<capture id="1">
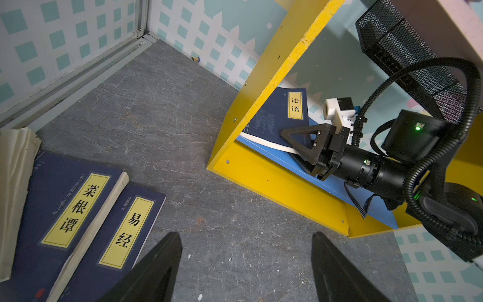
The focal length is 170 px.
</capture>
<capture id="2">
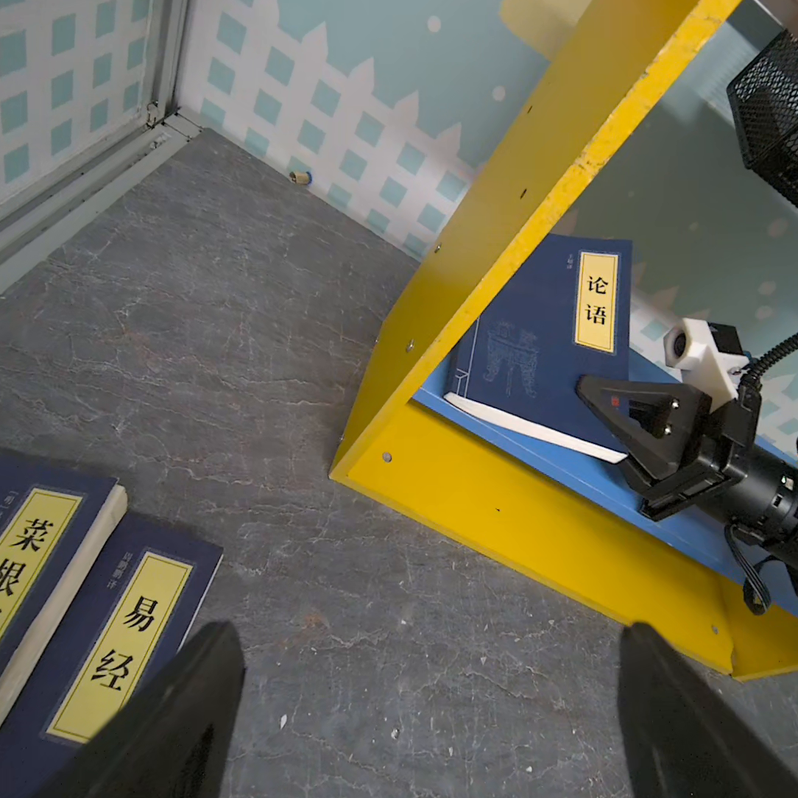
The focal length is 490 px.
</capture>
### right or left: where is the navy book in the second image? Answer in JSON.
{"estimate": "right"}

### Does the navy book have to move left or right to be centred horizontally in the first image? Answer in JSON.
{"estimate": "right"}

